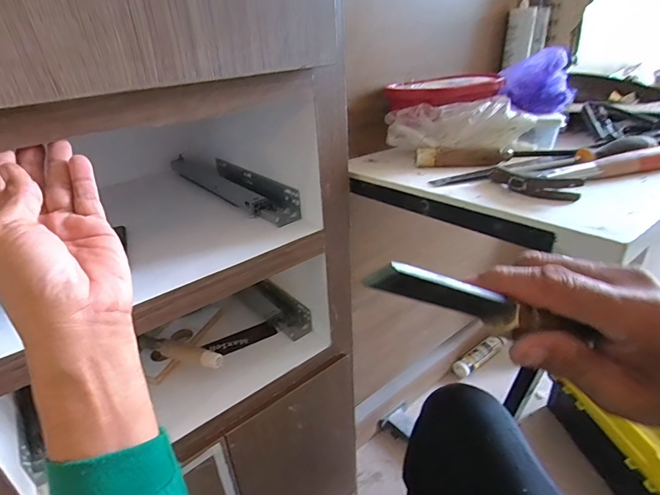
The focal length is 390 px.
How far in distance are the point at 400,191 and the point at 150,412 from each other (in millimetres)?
381

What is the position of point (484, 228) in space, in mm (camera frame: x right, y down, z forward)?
(168, -21, 432)

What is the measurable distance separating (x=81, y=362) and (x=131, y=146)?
68.7 centimetres

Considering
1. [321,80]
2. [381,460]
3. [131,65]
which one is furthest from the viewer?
[381,460]

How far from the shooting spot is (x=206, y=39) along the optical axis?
342 mm

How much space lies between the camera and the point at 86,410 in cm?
23.2

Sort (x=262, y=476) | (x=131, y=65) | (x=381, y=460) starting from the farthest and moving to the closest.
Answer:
(x=381, y=460) > (x=262, y=476) > (x=131, y=65)

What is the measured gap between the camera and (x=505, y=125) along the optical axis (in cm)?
59.7

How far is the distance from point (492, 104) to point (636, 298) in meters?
0.44

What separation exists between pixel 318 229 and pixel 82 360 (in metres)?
0.36

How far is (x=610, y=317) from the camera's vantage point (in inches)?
8.06

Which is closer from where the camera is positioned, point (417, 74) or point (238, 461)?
point (238, 461)

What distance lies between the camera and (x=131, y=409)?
25.1 cm

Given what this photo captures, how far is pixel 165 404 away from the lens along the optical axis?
1.851ft

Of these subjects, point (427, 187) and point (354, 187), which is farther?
point (354, 187)

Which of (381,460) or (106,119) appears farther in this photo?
(381,460)

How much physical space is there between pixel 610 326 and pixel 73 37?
0.40 meters

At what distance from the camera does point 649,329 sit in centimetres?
20.3

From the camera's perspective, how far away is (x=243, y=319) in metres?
0.70

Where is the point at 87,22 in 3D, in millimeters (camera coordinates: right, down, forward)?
(-183, -169, 281)

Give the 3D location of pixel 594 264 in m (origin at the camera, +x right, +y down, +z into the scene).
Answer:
(0.151, 0.010, 0.229)

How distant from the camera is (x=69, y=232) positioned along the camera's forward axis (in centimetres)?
28.1

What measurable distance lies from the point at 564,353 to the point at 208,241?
48.6 cm
